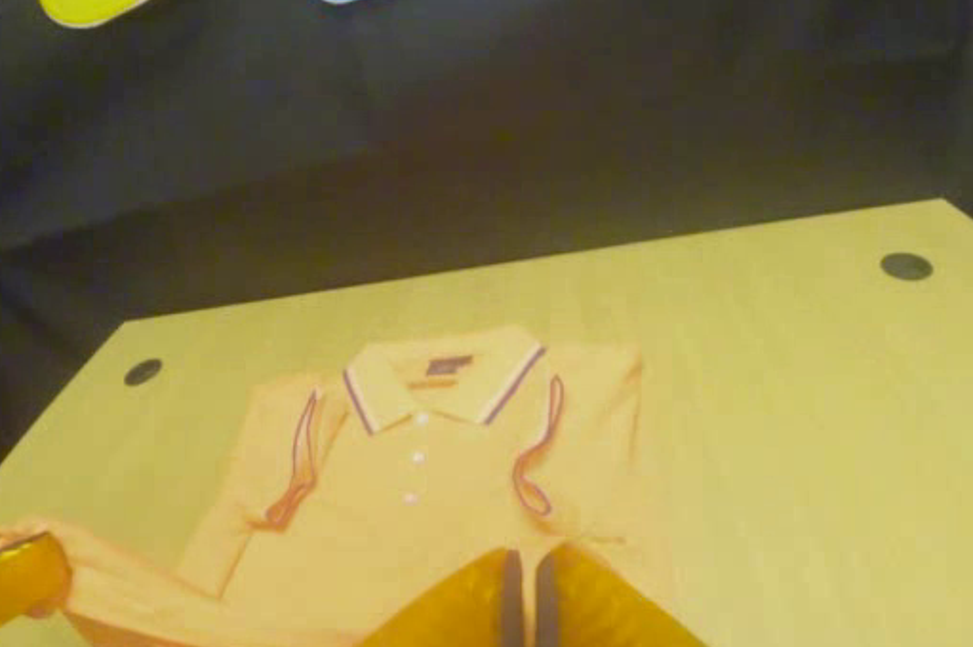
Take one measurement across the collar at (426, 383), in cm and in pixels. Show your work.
Actual size ≈ 15.3 cm
Edges: (351, 394), (528, 370)
Size in the image = √((528 - 351)² + (394 - 370)²) = 179 px
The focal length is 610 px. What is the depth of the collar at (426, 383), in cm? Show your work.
Distance = focal length · actual size / size in the image = 610 · 15.3 / 179 = 52.1 cm
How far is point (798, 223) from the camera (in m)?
0.63
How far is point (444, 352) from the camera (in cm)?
53.5
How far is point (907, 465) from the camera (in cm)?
32.3
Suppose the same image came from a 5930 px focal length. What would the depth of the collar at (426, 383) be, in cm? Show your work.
Distance = focal length · actual size / size in the image = 5930 · 15.3 / 179 = 506.9 cm
